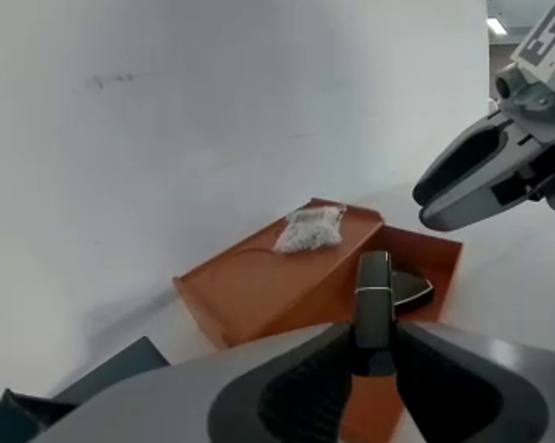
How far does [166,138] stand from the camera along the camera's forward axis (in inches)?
13.44

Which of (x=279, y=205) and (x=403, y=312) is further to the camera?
(x=279, y=205)

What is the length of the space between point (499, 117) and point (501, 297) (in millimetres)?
216

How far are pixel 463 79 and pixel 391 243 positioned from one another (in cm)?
105.6

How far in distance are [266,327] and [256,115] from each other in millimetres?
321

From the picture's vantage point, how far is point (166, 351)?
0.994 feet

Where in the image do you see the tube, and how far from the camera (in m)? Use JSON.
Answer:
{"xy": [375, 299], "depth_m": 0.111}

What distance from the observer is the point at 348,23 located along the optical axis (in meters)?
0.43

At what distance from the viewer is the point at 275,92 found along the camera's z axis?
0.40m

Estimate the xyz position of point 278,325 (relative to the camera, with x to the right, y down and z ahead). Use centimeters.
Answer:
(-0.3, 9.5, 22.5)

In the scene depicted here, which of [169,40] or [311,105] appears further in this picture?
[311,105]

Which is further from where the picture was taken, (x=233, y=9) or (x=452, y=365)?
(x=233, y=9)

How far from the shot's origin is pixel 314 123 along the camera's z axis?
1.508 ft

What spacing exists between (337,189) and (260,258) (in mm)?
294

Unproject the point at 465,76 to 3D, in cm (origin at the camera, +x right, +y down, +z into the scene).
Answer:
(80.8, -68.0, 79.2)

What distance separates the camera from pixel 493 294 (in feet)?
0.71

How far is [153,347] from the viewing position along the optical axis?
0.23m

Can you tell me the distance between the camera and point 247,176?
0.42m
